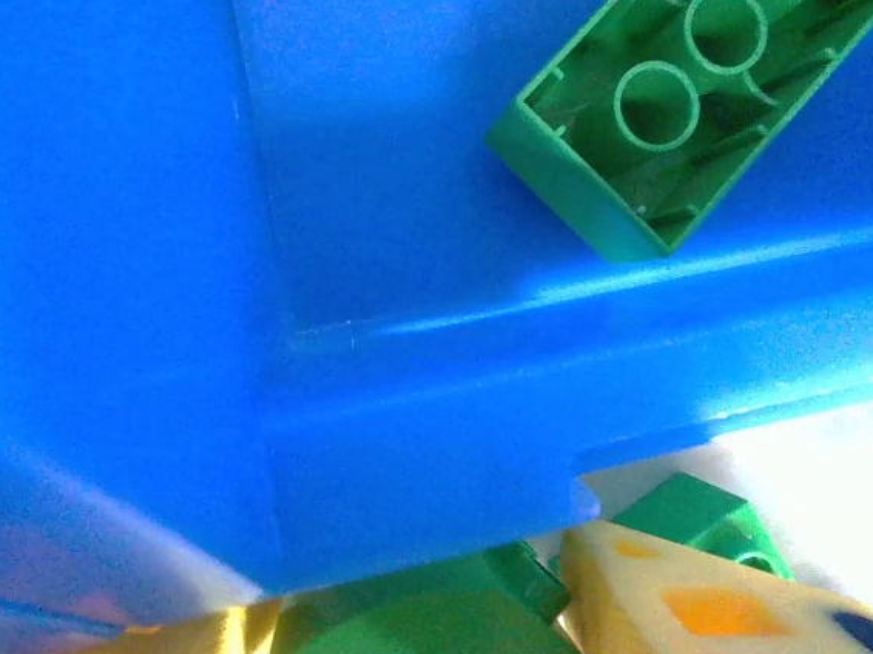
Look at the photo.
**Question:** In a mirror-image copy of this picture, where would the green brick located at column 461, row 623 be relative to the green lego located at column 739, row 68: right or left?
**Answer:** Right.

**Question:** Would a leftward swipe starting at the green brick located at column 461, row 623, as seen by the camera, head toward the green lego located at column 739, row 68?
**Answer:** No.

